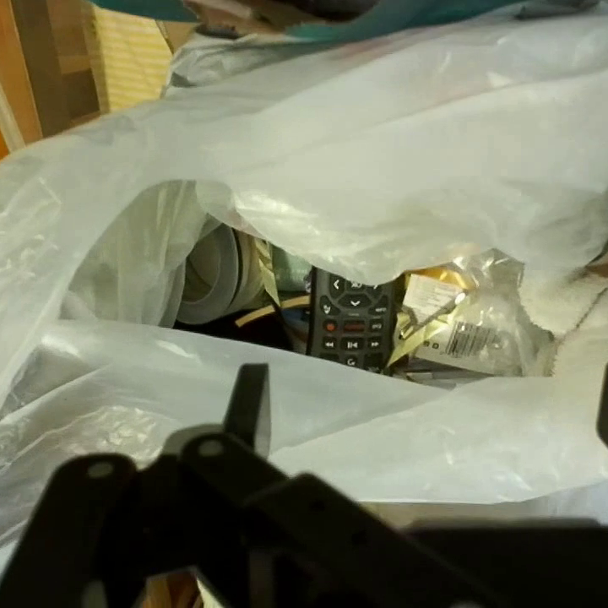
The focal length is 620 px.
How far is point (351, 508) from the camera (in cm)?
9.1
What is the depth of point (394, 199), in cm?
19.9
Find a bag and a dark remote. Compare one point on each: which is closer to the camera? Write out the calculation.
Bag: pixel (406, 150), depth ≈ 19.3 cm
Dark remote: pixel (354, 313), depth ≈ 33.7 cm
Depths: 19.3 < 33.7
Closer to the camera: bag
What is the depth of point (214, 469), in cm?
11.0
